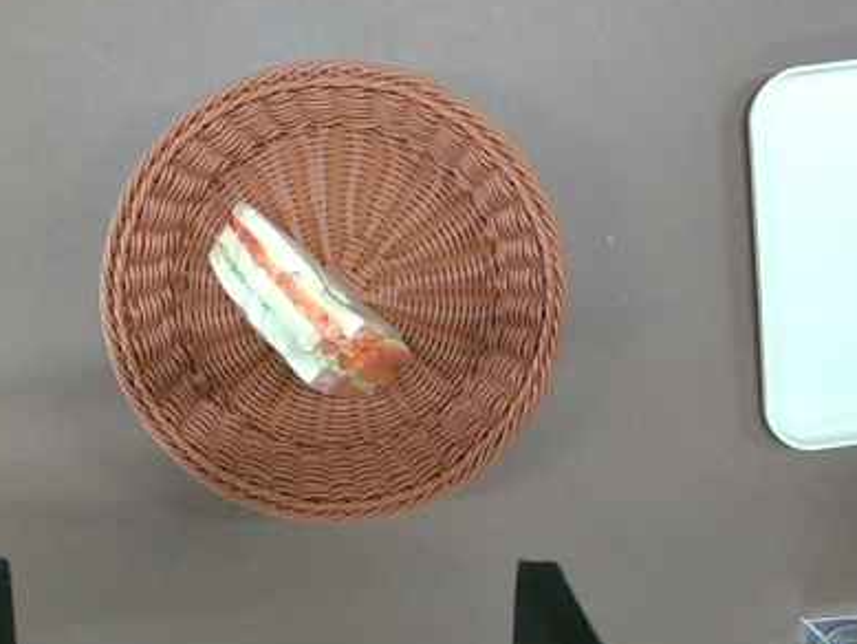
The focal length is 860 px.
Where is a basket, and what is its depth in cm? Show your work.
Pixel: (177, 400)
Opposite edges: (100, 291), (567, 291)
Size in the image = 567 − 100 = 467 px
True size ≈ 29.4 cm
Depth = focal length × true size / size in the image = 860 × 29.4 / 467 = 54.1 cm
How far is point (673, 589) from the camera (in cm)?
62.6
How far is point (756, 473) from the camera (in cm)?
61.3
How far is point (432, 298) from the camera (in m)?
0.581
